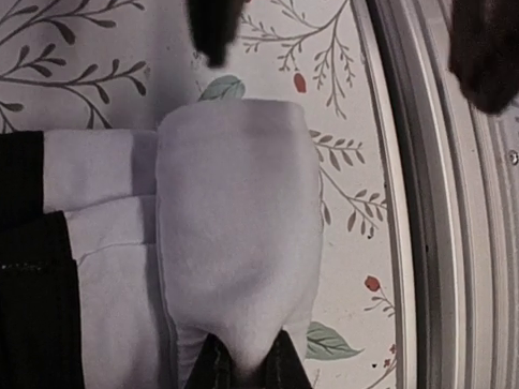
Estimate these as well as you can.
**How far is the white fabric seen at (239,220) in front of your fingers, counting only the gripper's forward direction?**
The white fabric seen at (239,220) is 0.3 inches ahead.

